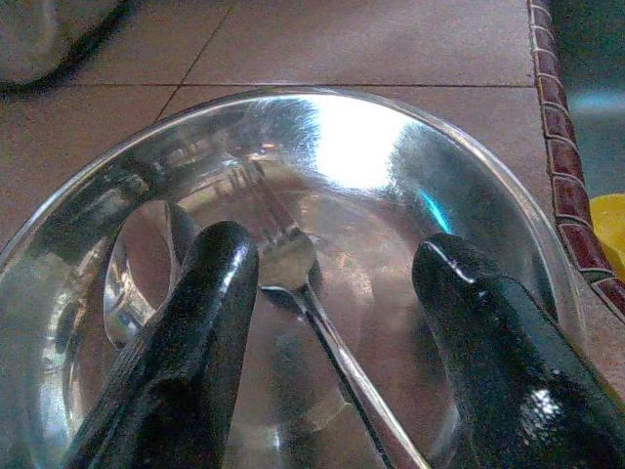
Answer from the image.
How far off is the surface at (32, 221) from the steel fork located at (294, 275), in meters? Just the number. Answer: 0.094
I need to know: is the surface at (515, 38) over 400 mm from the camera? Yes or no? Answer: No
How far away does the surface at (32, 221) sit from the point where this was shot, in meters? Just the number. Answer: 0.137
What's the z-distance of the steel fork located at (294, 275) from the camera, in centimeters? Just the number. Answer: 13.6
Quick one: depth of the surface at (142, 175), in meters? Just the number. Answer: 0.151
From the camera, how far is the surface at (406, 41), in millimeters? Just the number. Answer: 218
